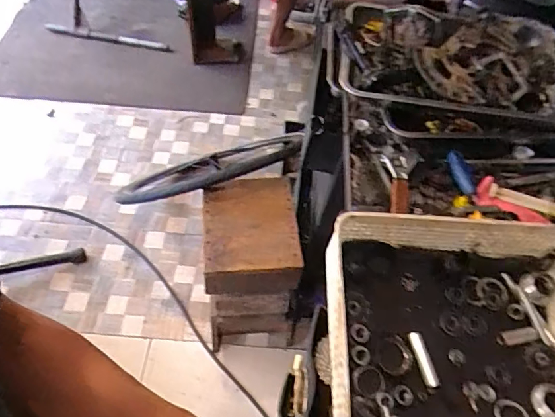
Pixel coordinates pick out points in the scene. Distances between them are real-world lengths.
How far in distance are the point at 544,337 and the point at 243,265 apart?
731mm

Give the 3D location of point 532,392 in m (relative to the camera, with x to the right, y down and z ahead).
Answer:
(0.297, 0.214, 0.541)

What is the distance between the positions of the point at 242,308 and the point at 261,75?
1318mm

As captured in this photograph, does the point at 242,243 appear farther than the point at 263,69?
No

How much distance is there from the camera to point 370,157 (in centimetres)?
75.8

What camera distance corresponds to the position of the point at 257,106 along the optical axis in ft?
7.017

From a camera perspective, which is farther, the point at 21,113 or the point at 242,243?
the point at 21,113

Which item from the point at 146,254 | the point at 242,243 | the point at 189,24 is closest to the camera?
the point at 242,243

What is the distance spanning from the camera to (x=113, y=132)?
1954 millimetres

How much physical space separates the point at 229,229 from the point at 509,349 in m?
0.768

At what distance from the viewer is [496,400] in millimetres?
531

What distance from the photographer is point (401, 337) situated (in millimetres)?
546

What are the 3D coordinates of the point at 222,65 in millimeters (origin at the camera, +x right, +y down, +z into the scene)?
(-263, -682, 2211)

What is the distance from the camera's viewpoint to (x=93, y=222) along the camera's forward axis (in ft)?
5.469

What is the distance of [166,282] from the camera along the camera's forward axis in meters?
1.553

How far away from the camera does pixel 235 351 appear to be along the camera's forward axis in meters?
1.426

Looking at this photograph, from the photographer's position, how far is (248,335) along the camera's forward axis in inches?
57.95

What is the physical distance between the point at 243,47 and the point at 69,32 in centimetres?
83.4

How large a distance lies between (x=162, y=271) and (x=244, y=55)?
1.198 metres

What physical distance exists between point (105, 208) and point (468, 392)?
146.9cm

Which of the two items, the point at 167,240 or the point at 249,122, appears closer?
the point at 167,240

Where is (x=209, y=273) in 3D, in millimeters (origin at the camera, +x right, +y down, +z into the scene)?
(-173, 163, 1177)

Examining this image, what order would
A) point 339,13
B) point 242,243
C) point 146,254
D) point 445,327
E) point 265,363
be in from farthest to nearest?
point 146,254 → point 265,363 → point 242,243 → point 339,13 → point 445,327
